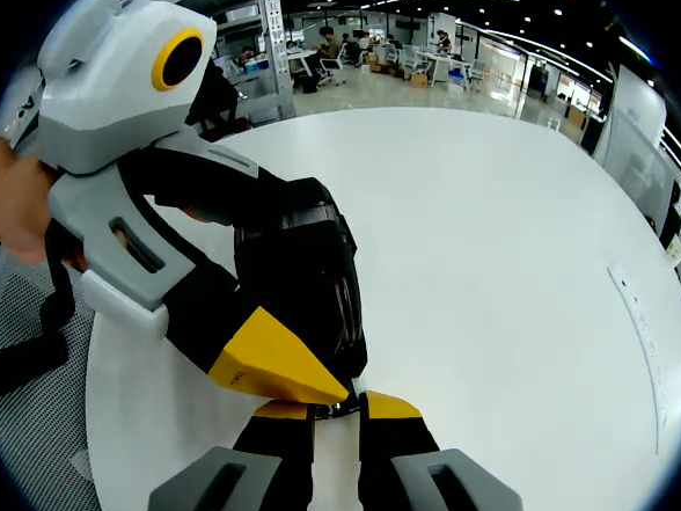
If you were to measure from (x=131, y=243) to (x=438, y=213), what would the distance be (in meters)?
0.222

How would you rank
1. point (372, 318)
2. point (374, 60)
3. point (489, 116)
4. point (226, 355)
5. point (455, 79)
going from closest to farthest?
point (226, 355), point (372, 318), point (489, 116), point (455, 79), point (374, 60)

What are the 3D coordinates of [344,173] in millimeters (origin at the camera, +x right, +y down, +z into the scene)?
(4, -88, 253)

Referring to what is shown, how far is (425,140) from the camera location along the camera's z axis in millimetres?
305

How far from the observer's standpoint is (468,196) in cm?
22.7

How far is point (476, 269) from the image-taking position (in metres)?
0.173

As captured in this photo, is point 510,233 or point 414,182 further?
point 414,182

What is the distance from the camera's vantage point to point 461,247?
0.186 metres

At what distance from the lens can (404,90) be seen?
289.7 cm

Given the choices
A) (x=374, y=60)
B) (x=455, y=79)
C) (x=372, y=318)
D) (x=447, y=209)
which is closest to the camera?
(x=372, y=318)

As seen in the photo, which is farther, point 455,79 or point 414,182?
point 455,79

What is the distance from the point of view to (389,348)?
0.141 m

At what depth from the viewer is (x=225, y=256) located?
7.77 inches

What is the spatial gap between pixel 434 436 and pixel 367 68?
509.2 cm

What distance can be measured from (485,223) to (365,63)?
198.07 inches

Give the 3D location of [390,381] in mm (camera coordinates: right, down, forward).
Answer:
(30, 74, 128)

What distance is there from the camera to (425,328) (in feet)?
0.482

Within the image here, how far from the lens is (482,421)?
105 millimetres

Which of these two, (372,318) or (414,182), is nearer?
(372,318)

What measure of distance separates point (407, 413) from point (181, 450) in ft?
0.486

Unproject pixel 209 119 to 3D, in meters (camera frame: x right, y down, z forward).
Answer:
(-0.471, -0.500, 0.697)

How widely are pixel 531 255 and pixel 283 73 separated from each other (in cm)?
86.2
